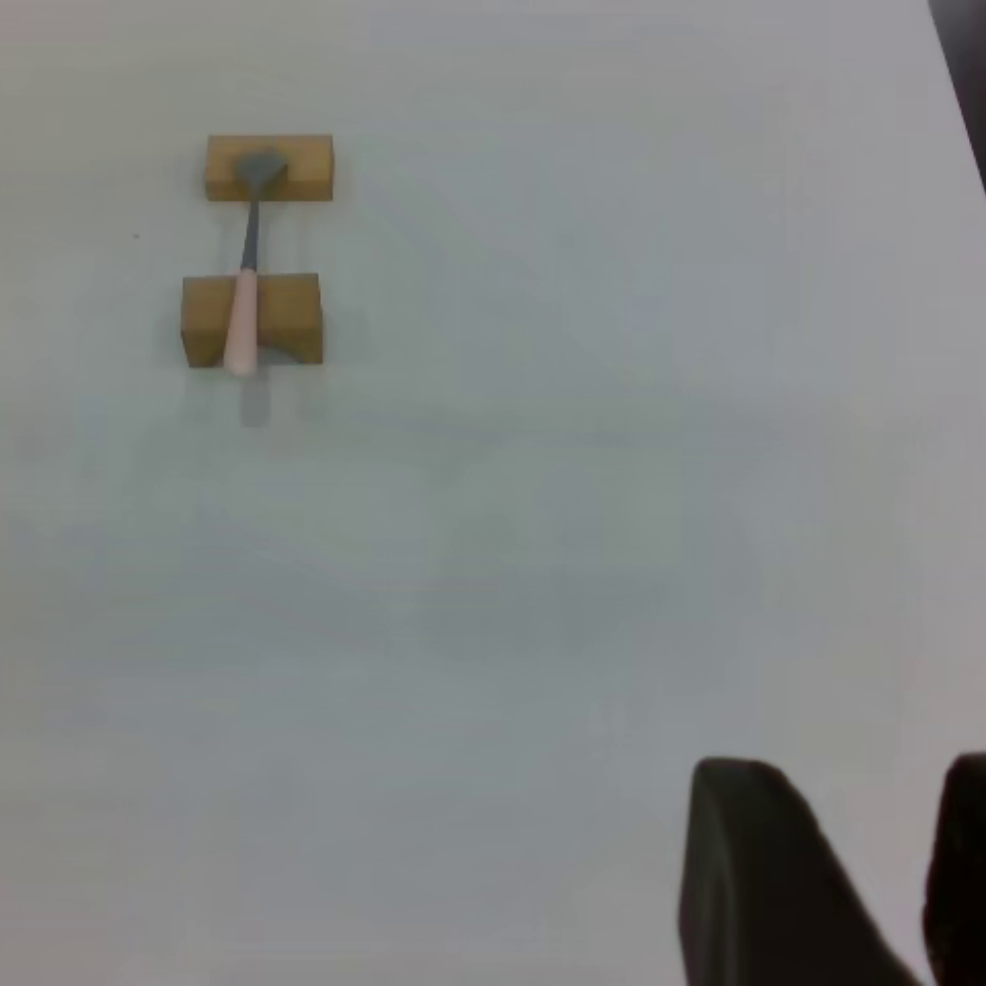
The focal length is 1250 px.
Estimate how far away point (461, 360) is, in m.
0.573
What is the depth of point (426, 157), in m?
0.635
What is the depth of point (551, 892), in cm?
45.6
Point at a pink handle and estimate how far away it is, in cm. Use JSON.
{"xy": [239, 348], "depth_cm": 54.1}
